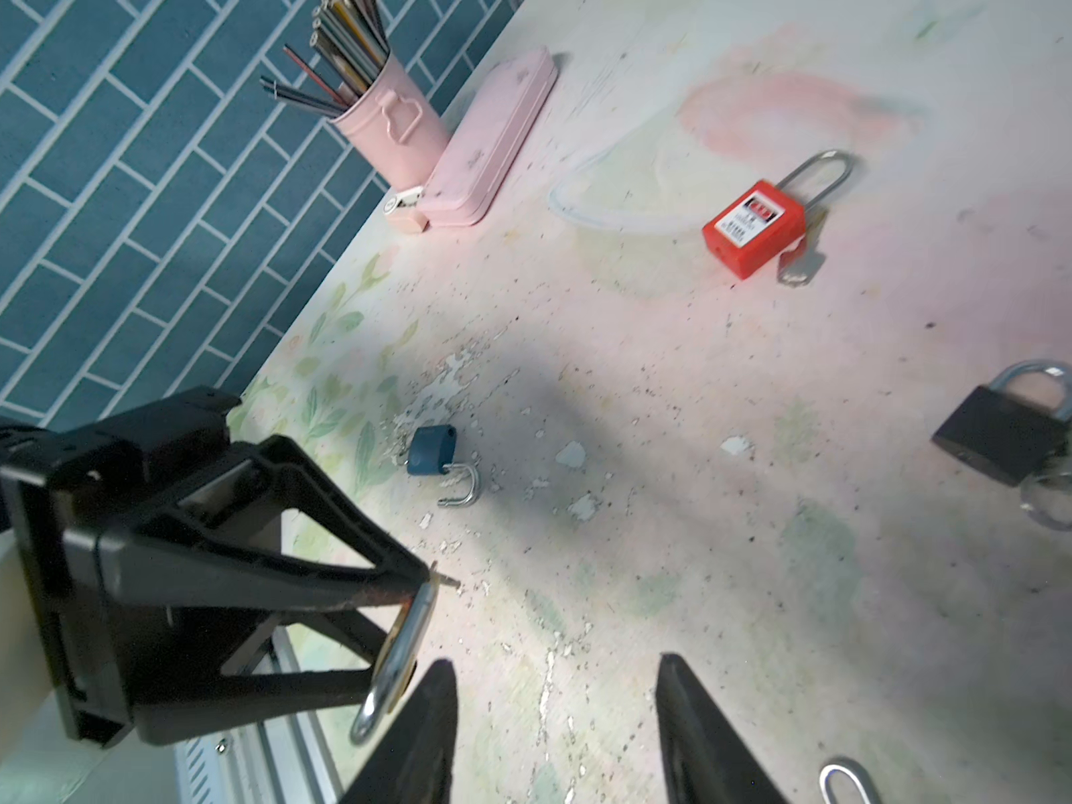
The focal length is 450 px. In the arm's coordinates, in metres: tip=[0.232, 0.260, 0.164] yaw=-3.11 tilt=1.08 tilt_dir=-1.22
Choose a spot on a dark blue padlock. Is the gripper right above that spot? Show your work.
Dark blue padlock: at (433, 445)
Spot straight below the gripper: (711, 689)
Offset right in the image ≈ -0.176 m
Offset up in the image ≈ 0.157 m
Image right, in the arm's axes = (cos(yaw), sin(yaw)) = (cos(-3.11), sin(-3.11)) = (-1.000, -0.032)
Image up, in the arm's axes = (-sin(yaw), cos(yaw)) = (0.032, -1.000)
Move = offset right * image right + offset up * image up = -0.176 * (-1.000, -0.032) + 0.157 * (0.032, -1.000) = (0.181, -0.151) m
Target = tip + move = (0.232, 0.260) + (0.181, -0.151) = (0.413, 0.109) m
Distance to move = sqrt(0.181^2 + (-0.151)^2) = 0.236 m
Lined up (within 0.02 m)? 0.236 >= 0.02, so no
